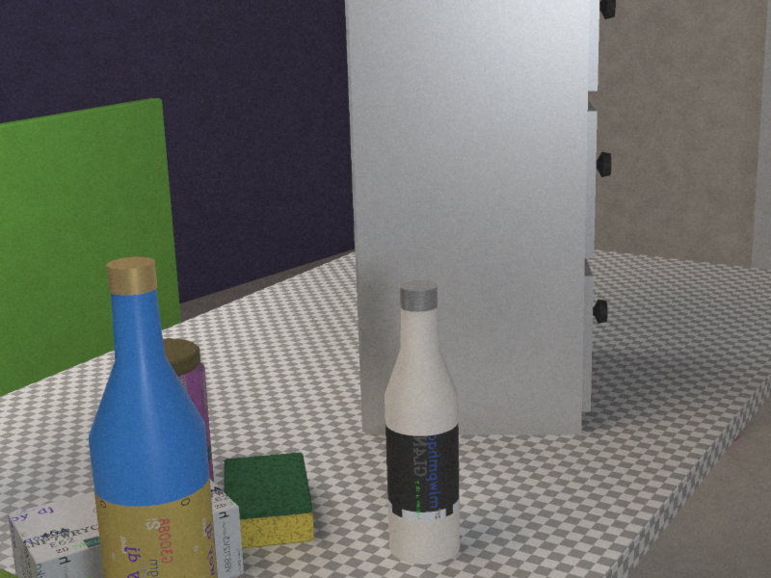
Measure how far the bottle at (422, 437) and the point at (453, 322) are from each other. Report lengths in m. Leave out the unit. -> 0.264
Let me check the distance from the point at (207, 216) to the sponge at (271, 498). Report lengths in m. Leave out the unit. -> 3.877
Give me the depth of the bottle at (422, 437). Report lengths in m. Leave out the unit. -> 0.897
